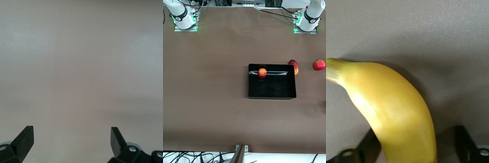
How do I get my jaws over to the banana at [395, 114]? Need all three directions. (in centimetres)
About 1.2 centimeters left, 3.4 centimeters up and 4.3 centimeters back.
